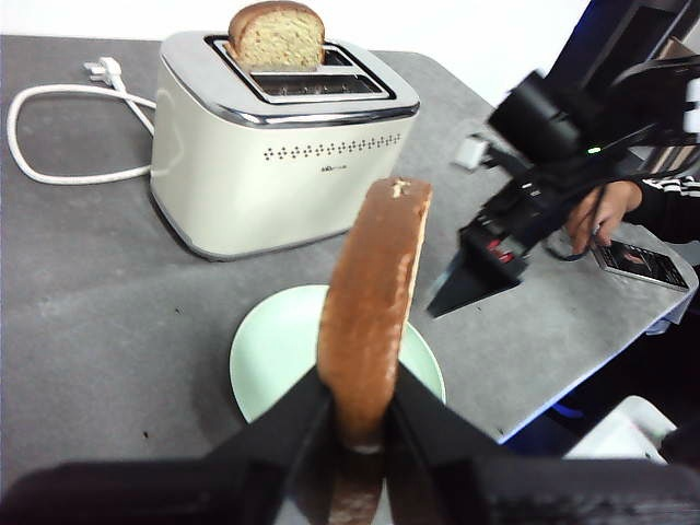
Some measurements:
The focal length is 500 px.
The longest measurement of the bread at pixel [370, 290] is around 6.4 centimeters.
